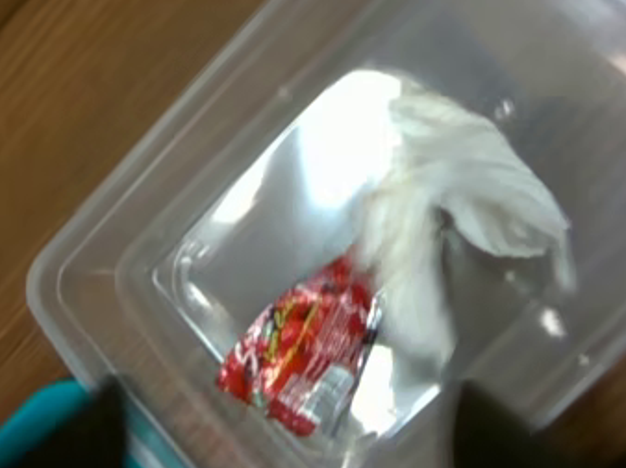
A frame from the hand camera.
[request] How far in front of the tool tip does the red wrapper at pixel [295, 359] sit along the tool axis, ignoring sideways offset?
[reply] 14.9cm.
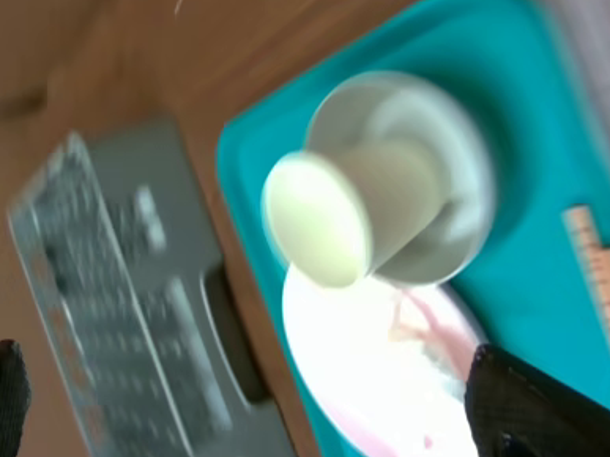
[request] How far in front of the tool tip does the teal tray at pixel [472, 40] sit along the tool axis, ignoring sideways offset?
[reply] 20.6cm.
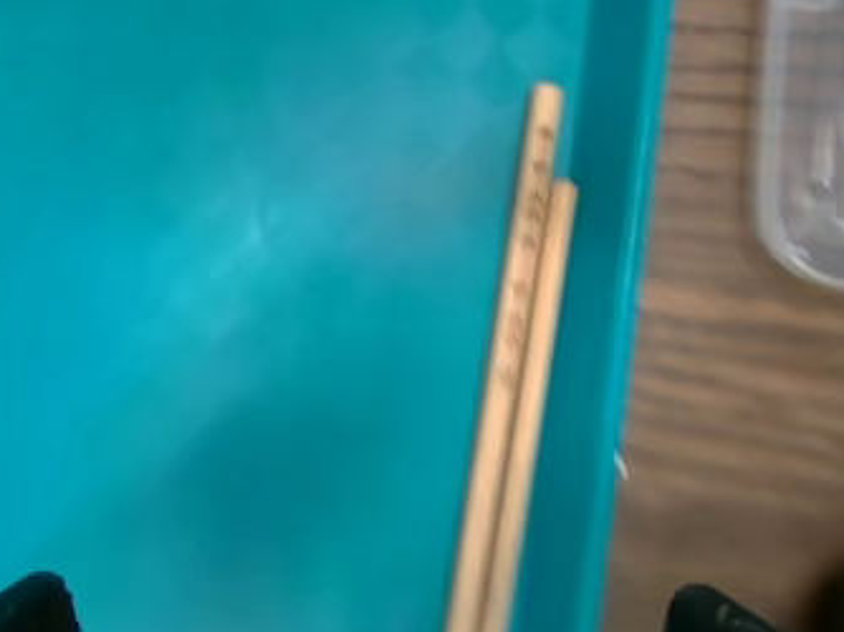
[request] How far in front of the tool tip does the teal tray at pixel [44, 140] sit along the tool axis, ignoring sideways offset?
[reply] 13.0cm.
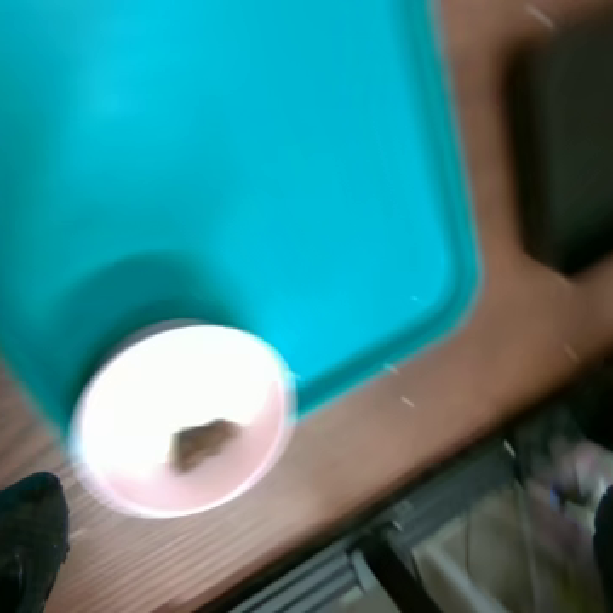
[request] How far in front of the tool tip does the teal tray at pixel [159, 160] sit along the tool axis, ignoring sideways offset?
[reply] 23.8cm.
